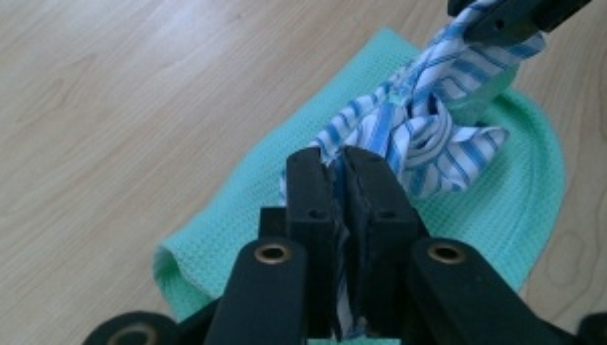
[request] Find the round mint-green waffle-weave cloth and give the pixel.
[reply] (503, 210)
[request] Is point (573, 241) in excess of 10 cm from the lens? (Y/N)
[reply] Y
